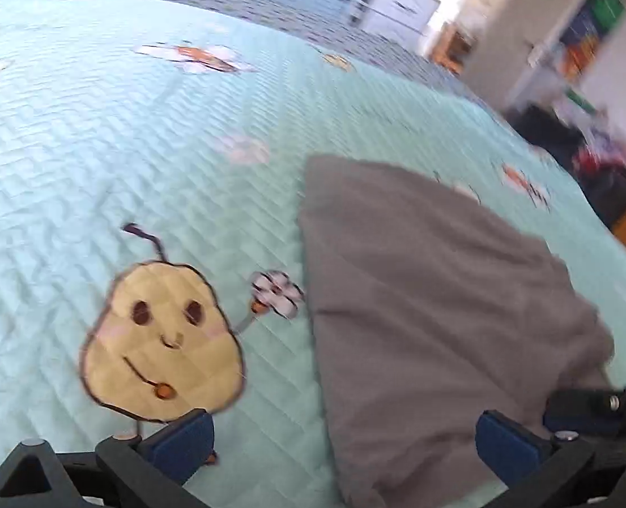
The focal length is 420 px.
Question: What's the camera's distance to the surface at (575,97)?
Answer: 201.2 cm from the camera.

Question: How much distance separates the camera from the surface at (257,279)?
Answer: It's roughly 23.9 cm from the lens.

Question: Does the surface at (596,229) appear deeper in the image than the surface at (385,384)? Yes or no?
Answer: Yes.

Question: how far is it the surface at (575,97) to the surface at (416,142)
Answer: My estimate is 212.1 cm.

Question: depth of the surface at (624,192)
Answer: It's about 129.1 cm away.

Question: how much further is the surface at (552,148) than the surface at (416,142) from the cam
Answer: That's about 118.8 cm.

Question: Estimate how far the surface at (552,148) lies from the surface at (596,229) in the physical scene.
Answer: Around 127.8 cm.

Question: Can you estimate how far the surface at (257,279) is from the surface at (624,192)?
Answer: Somewhere around 163.2 cm.

